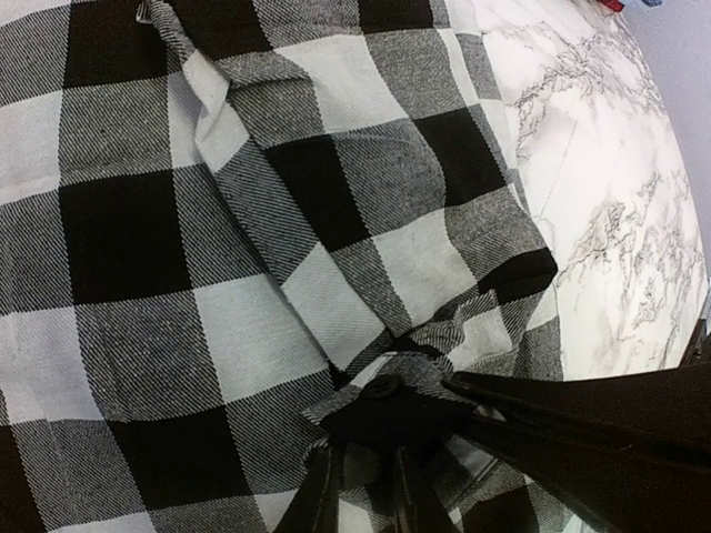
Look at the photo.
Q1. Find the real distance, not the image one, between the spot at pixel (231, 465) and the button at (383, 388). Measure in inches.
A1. about 2.3 inches

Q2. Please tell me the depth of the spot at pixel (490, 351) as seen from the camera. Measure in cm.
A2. about 13.0 centimetres

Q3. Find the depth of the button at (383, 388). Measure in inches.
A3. about 4.4 inches

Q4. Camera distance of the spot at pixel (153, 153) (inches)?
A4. about 4.2 inches

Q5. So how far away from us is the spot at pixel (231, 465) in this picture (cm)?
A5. about 10.9 centimetres

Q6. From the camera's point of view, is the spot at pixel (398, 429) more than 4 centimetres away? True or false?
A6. true

